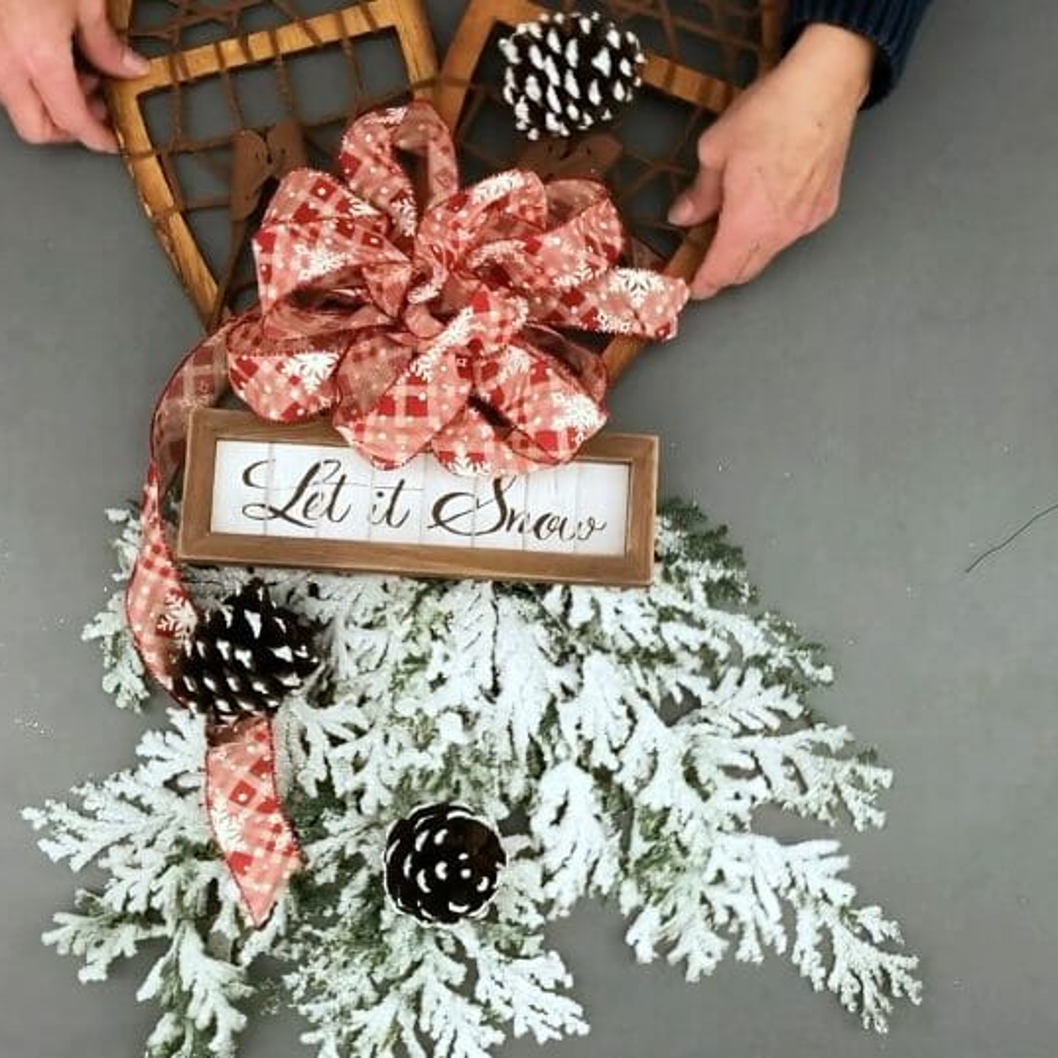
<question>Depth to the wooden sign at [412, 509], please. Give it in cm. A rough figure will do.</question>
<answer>approx. 96cm</answer>
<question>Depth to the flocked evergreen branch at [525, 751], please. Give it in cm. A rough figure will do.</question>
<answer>approx. 101cm</answer>
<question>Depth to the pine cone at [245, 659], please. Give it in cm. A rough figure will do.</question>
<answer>approx. 94cm</answer>
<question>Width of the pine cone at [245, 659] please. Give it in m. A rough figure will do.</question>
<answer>approx. 0.08m</answer>
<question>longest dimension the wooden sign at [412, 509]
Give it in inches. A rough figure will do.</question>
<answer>approx. 10in</answer>
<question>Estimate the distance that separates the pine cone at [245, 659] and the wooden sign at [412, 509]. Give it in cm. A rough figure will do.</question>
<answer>approx. 13cm</answer>
